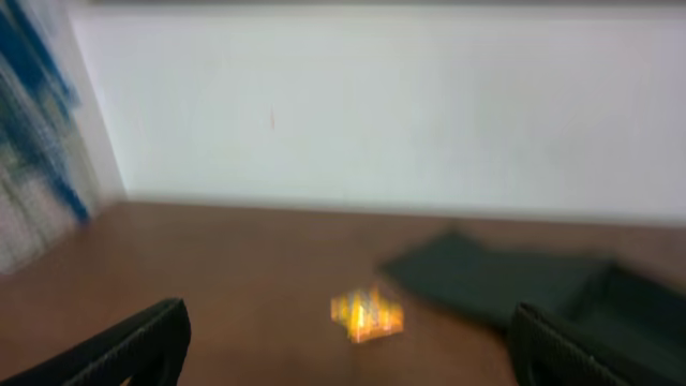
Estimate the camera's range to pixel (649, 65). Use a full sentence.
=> The scene depth at pixel (649, 65) is 21.3 inches.
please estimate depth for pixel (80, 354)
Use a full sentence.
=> The estimated depth of pixel (80, 354) from the camera is 2.5 inches.
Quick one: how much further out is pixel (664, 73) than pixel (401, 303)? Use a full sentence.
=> Measured from the camera, pixel (664, 73) sits behind pixel (401, 303) by 2.9 inches.
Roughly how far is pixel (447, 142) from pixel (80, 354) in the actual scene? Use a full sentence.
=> distance from pixel (447, 142) to pixel (80, 354) is roughly 24.5 inches
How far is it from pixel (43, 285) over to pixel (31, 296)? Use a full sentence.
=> Between pixel (43, 285) and pixel (31, 296), the distance is 0.9 inches.
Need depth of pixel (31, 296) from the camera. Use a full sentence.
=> Measured from the camera, pixel (31, 296) is 19.1 inches away.
